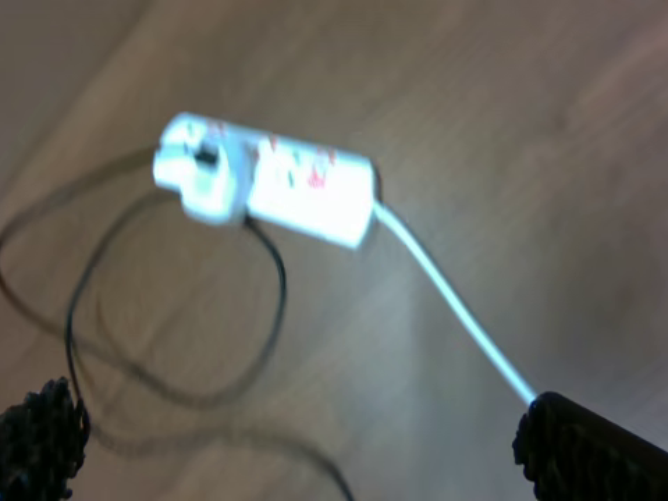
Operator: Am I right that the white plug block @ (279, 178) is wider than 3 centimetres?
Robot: yes
